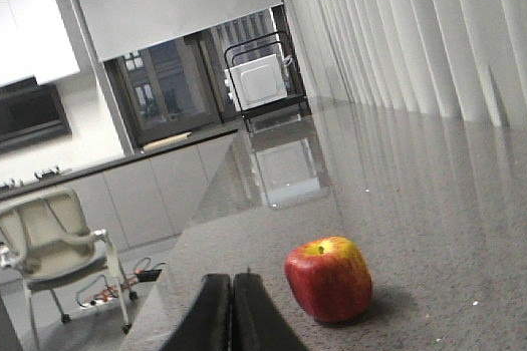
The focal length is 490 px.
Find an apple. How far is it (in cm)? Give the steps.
Pixel: (329, 279)
Opposite edges: (313, 240), (347, 321)
Apparent size = √((347 - 313)² + (321 - 240)²) = 88 px
Actual size ≈ 7.4 cm
Depth = focal length × actual size / apparent size = 490 × 7.4 / 88 = 41.2 cm
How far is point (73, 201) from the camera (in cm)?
258.5
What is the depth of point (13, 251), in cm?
262.0
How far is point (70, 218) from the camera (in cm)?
261.0
